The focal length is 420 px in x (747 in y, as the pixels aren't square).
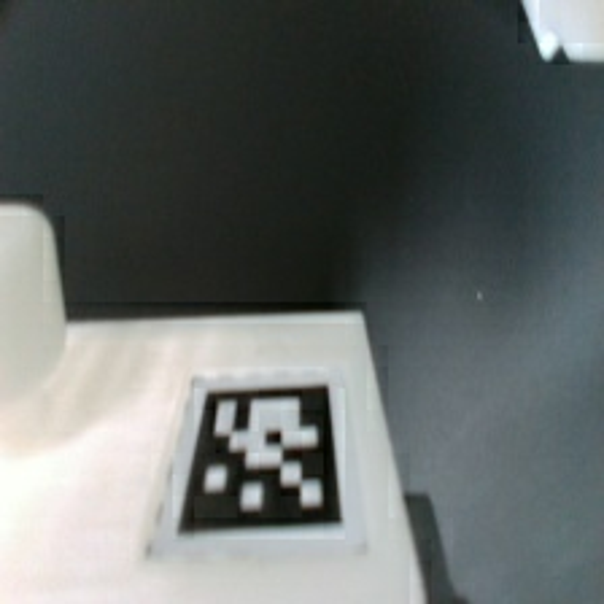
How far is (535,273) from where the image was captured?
102 millimetres

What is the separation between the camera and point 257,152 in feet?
0.322

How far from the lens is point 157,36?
0.094 metres

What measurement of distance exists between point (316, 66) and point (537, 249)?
0.057m

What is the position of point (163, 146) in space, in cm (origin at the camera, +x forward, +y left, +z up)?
(9.8, 3.3, 2.0)

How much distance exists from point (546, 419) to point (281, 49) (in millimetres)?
83

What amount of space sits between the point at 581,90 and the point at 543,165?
0.012 metres

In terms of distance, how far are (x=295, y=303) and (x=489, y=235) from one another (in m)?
0.047

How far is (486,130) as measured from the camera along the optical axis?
0.097 meters

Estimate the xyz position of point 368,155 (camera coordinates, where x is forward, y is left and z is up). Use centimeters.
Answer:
(9.8, -1.4, 1.8)

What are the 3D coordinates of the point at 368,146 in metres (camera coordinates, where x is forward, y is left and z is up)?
(0.098, -0.014, 0.019)

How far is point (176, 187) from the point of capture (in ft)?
0.328

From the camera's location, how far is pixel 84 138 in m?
0.098

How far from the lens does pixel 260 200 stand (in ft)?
0.328

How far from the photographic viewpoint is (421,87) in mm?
95

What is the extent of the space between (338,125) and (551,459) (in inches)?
2.89

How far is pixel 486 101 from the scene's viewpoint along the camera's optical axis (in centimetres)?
9.5

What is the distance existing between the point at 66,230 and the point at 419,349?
0.286ft
